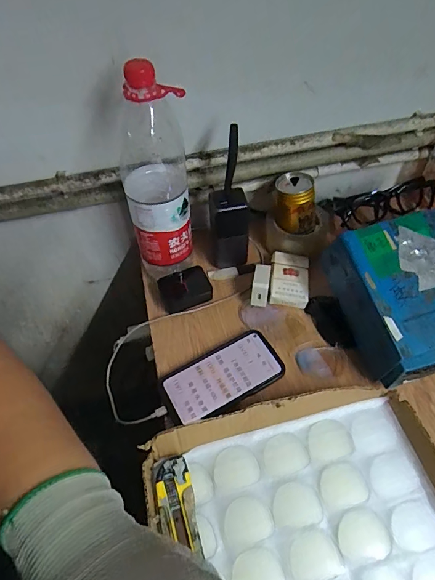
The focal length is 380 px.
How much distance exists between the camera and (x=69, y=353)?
36.66 inches

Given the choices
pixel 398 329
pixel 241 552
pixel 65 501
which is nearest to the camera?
pixel 65 501

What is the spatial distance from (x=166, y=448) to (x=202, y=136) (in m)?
0.45

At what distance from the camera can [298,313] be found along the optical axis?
0.58 metres

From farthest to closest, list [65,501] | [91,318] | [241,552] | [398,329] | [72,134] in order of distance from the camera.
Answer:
[91,318]
[72,134]
[398,329]
[241,552]
[65,501]

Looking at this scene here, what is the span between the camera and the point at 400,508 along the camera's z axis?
41.4 cm

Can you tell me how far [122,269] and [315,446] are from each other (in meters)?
0.50

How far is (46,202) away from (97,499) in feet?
1.59

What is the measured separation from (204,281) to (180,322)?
0.07 metres

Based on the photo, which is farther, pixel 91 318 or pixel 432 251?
pixel 91 318

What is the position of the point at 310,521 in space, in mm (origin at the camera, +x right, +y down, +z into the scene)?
(100, 250, 411)

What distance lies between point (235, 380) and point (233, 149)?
1.047 feet

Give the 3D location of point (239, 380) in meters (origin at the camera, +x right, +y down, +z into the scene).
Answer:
(0.030, 0.122, 0.513)

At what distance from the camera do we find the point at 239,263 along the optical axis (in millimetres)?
649

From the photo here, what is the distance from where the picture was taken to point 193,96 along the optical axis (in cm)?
53.1

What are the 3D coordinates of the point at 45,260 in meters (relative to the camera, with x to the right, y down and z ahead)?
(-0.315, -0.054, 0.697)

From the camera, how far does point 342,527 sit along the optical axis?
0.41 m

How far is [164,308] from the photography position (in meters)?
0.59

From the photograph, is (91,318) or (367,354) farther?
(91,318)

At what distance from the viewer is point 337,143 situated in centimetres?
62.2

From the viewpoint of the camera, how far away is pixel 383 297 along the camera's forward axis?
0.47 metres

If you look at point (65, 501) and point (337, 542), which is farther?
point (337, 542)

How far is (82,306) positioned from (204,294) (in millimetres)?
372
